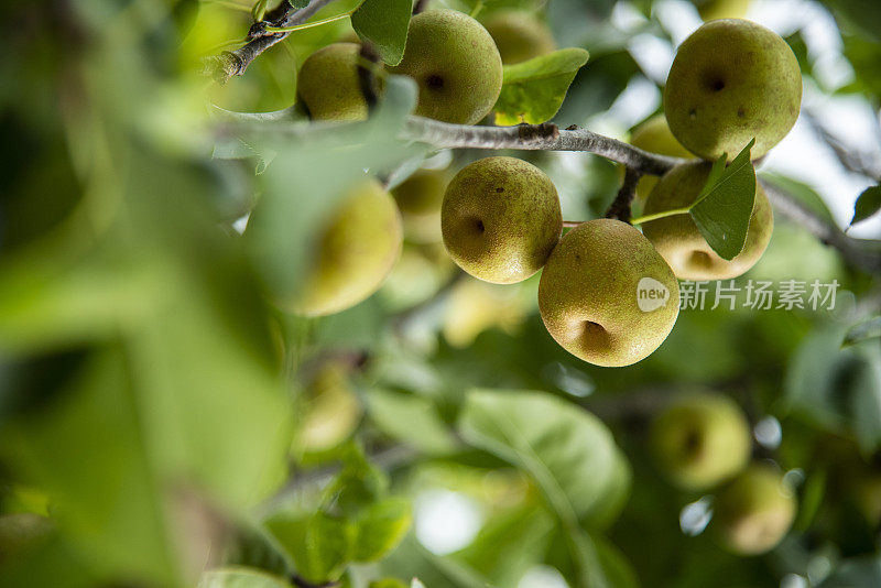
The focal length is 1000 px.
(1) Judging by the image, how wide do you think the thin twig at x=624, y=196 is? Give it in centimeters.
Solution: 0.8 centimetres
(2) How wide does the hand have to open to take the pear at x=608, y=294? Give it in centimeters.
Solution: 7.1 centimetres
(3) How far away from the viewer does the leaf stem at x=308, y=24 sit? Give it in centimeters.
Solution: 51.0 centimetres
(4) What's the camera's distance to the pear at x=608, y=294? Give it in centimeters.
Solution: 47.7 centimetres
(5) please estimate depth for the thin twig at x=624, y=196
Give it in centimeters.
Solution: 54.4 centimetres
